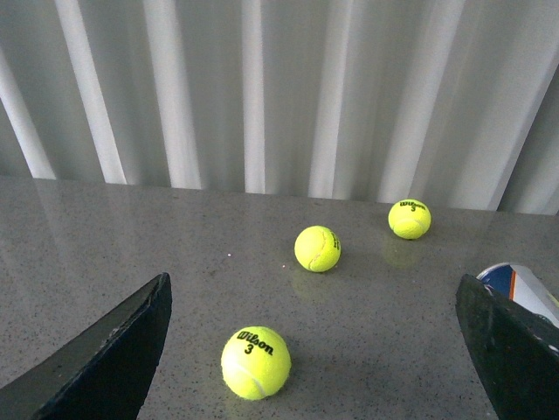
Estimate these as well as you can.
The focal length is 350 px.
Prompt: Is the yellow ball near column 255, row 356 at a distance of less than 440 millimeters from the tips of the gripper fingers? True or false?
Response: true

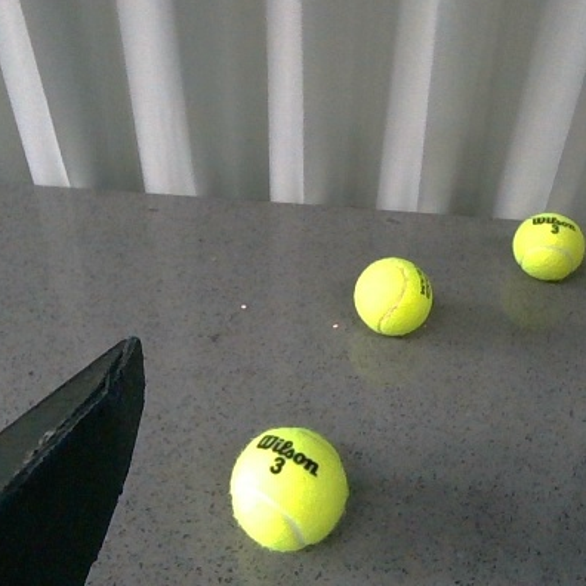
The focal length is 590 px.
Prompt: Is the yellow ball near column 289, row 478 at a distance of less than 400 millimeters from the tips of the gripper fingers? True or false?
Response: true

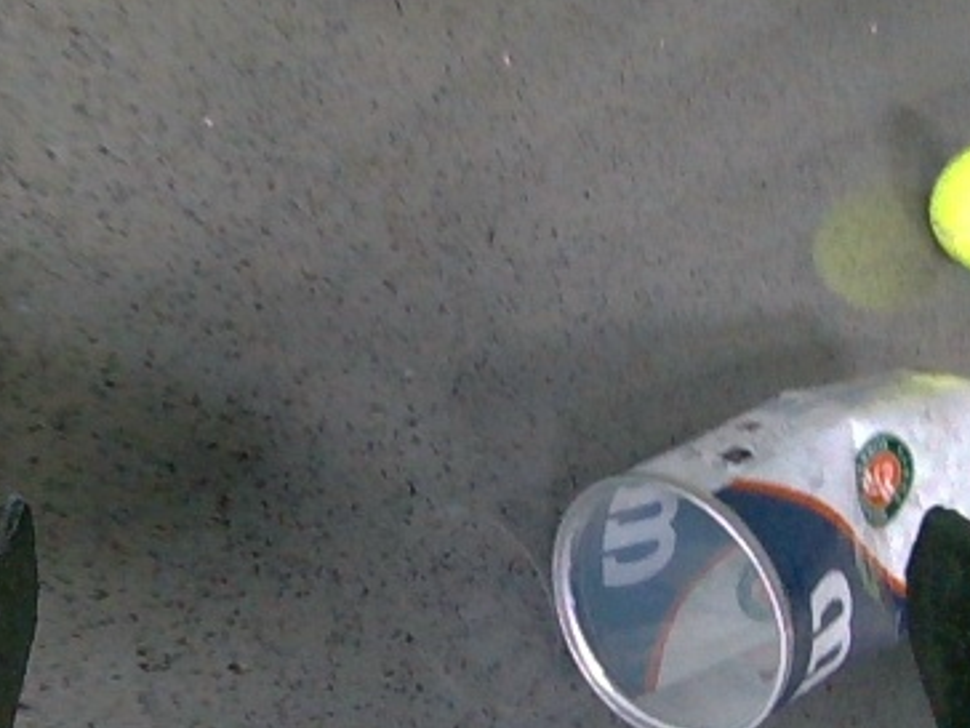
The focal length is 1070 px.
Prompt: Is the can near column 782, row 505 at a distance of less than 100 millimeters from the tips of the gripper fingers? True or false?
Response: false

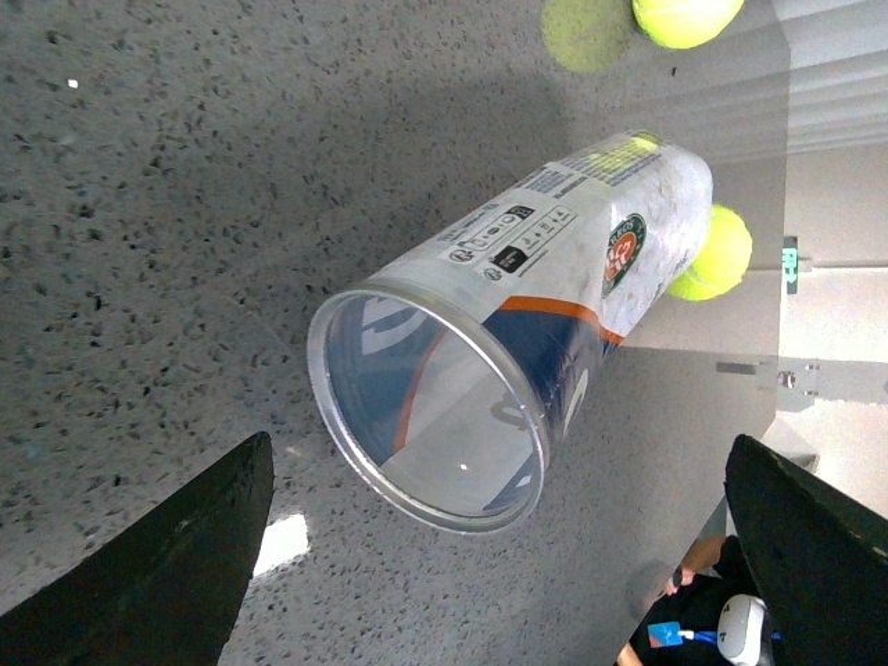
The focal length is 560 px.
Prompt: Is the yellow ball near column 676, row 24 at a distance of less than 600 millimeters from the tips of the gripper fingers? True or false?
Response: true

